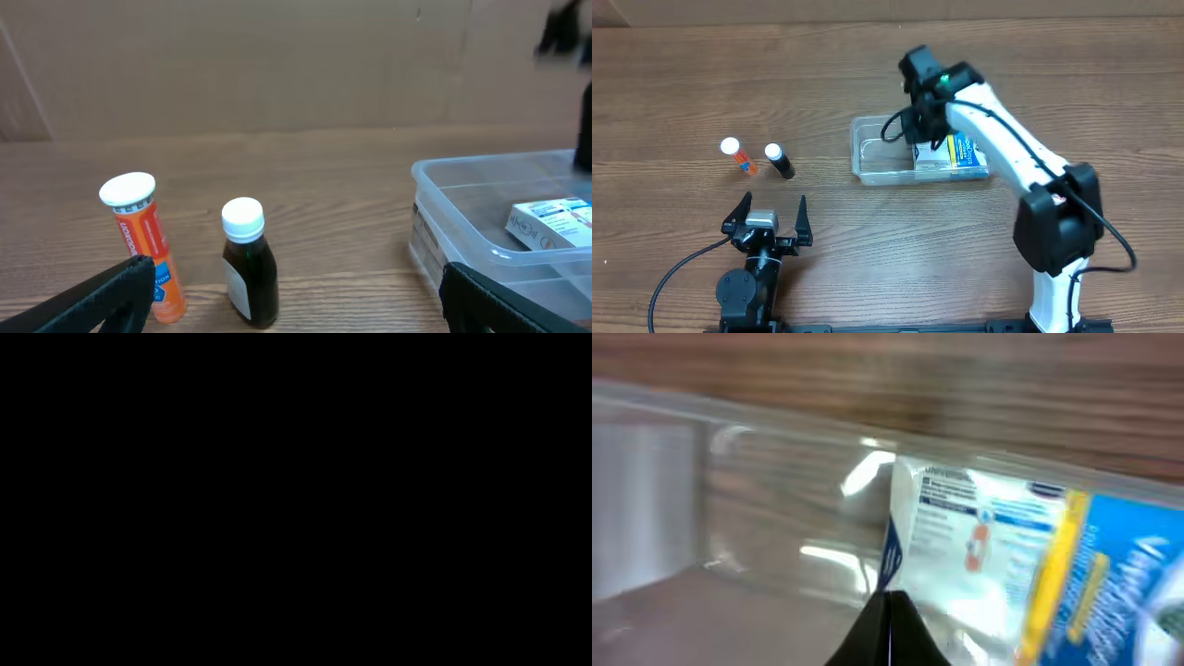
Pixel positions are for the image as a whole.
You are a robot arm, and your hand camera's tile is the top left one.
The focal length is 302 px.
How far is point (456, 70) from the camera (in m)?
0.59
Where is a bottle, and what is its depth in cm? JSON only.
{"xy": [249, 268], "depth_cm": 22.1}
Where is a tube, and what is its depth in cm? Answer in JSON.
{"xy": [138, 242], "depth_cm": 20.4}
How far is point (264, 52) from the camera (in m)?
0.54
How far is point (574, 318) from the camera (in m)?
0.24
